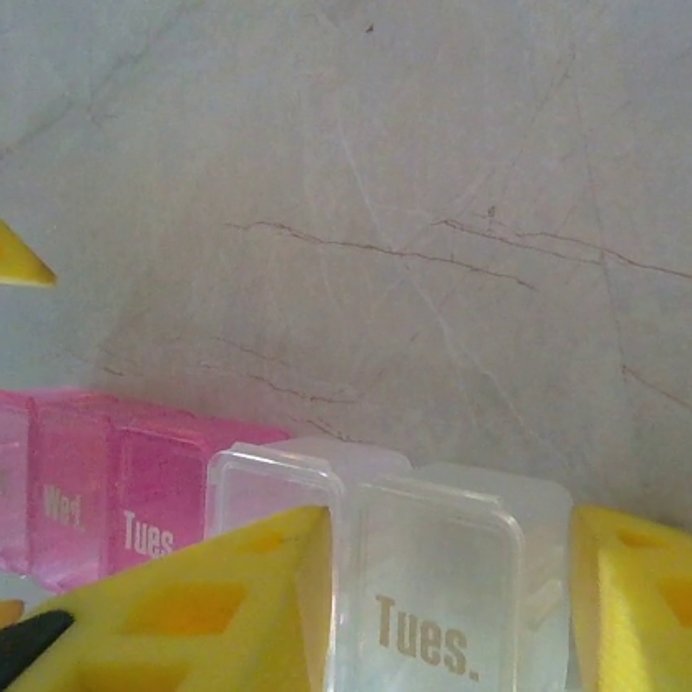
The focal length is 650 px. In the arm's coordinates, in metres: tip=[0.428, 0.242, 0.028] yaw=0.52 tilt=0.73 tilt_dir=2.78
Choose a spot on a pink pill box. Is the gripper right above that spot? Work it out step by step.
Pink pill box: at (87, 487)
Spot straight below the gripper: (446, 543)
Error right in the image: about -0.079 m
Error up in the image: about 0.001 m
Image right, in the arm's axes = (cos(yaw), sin(yaw)) = (cos(0.52), sin(0.52)) = (0.868, 0.497)
Image up, in the arm's axes = (-sin(yaw), cos(yaw)) = (-0.497, 0.868)
Move = error right * image right + error up * image up = -0.079 * (0.868, 0.497) + 0.001 * (-0.497, 0.868) = (-0.069, -0.038) m
Target = tip + move = (0.428, 0.242) + (-0.069, -0.038) = (0.359, 0.204) m
Length of the move = sqrt((-0.069)^2 + (-0.038)^2) = 0.079 m
Lined up (within 0.02 m)? 0.079 >= 0.02, so no
